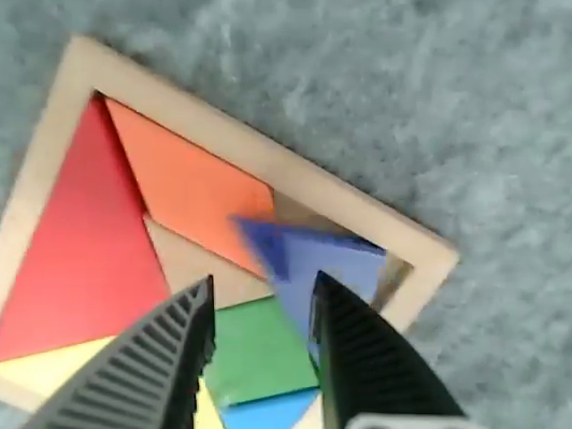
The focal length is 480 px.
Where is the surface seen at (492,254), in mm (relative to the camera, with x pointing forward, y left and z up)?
(153, -64, -12)

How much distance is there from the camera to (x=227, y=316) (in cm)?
14.9

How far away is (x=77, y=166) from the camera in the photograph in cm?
13.2

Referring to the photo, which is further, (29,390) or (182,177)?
(29,390)

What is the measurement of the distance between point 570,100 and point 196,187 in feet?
0.345

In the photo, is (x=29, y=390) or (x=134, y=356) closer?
(x=134, y=356)

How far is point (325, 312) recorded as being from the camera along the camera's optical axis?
0.112m

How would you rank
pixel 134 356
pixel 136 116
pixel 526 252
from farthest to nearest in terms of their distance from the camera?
pixel 526 252
pixel 136 116
pixel 134 356

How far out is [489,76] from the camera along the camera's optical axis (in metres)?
0.133

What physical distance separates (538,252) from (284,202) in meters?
0.081

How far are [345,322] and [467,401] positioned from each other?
9.3 centimetres

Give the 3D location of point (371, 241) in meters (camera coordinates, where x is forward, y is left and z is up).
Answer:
(0.141, -0.025, -0.008)

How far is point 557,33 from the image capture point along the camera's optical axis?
129 mm

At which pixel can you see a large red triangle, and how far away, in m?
[82, 248], 0.141 m

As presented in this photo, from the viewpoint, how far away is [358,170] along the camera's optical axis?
5.61 inches

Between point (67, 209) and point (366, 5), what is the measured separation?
9.8 centimetres

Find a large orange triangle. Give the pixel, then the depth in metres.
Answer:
(194, 187), 0.134 metres

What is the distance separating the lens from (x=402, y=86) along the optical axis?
0.133m

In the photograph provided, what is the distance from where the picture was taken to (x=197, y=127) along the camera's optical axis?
129 millimetres

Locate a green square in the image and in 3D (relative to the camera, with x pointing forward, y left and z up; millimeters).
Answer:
(258,349), at (153, 9, -43)

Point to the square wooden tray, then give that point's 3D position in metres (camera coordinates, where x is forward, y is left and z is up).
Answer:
(71, 65), at (0.122, 0.054, 0.038)
